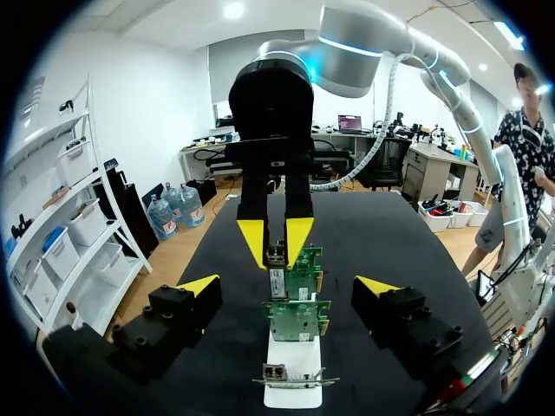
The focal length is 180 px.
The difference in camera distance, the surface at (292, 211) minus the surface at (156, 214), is -1.4 m.
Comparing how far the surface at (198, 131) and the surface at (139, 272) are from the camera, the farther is the surface at (198, 131).
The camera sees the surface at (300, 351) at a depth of 0.2 m.
